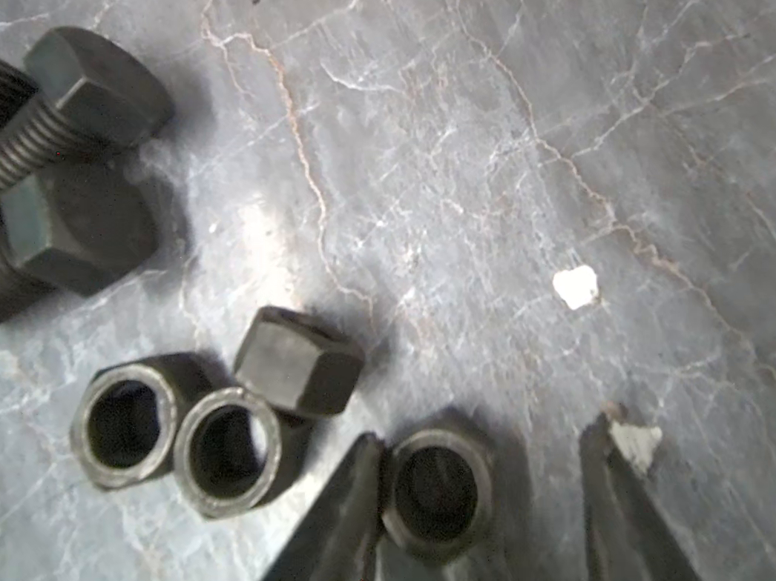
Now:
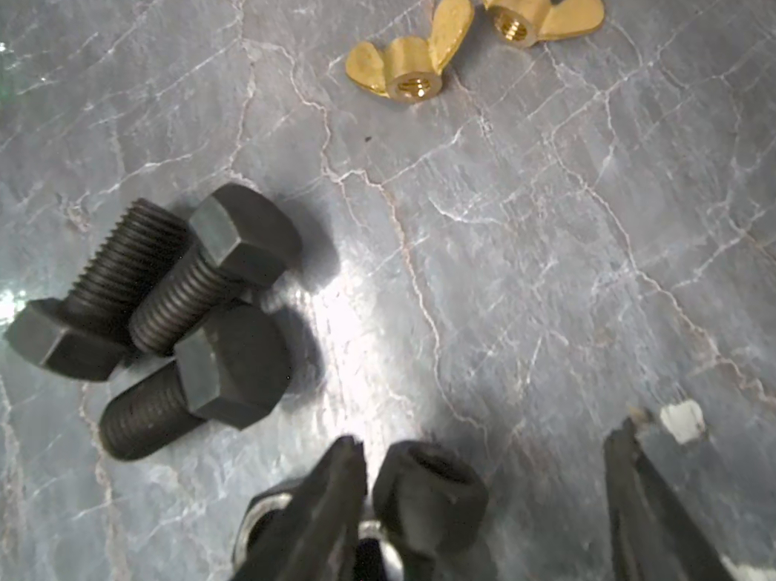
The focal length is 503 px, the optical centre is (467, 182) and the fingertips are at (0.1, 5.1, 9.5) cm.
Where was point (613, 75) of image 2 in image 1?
out of view
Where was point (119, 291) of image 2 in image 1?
out of view
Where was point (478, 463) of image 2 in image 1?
[361, 335]
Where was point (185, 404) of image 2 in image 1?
[11, 260]
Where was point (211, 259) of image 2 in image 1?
[52, 105]
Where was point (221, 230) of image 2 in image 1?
[64, 69]
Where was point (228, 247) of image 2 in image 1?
[70, 86]
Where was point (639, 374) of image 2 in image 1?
[535, 241]
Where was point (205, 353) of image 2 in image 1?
[36, 201]
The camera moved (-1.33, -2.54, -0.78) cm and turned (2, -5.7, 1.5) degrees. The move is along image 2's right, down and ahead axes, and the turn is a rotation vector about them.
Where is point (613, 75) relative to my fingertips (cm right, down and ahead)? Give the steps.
Match in image 1: out of view, so can't triangulate
Depth ≈ 13.3 cm
Right of the camera ≈ 3.8 cm
Down from the camera ≈ -2.6 cm
From the fingertips = (right, down, depth) − fingertips = (3.8, -2.6, 13.3) − (0.1, 5.1, 9.5) = (3.7, -7.7, 3.8) cm
Is that point where the fingertips would close? no
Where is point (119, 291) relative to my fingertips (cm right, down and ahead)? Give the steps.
Match in image 1: out of view, so can't triangulate
Depth ≈ 12.4 cm
Right of the camera ≈ -8.6 cm
Down from the camera ≈ 2.5 cm
From the fingertips = (right, down, depth) − fingertips = (-8.6, 2.5, 12.4) − (0.1, 5.1, 9.5) = (-8.7, -2.6, 2.9) cm
Is that point where the fingertips would close? no
